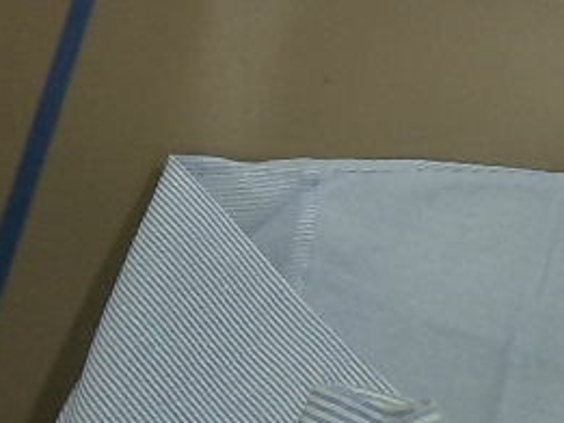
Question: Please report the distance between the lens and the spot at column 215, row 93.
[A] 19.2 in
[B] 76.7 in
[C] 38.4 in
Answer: A

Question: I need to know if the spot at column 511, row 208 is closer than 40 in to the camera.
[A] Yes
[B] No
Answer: A

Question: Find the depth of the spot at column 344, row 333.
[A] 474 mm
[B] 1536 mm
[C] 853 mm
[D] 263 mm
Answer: A

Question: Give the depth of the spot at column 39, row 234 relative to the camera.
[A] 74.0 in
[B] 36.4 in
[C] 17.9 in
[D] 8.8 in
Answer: C

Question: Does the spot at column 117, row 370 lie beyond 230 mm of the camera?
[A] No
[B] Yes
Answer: B

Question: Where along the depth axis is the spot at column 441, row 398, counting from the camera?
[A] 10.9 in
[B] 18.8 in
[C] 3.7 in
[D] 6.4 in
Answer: B

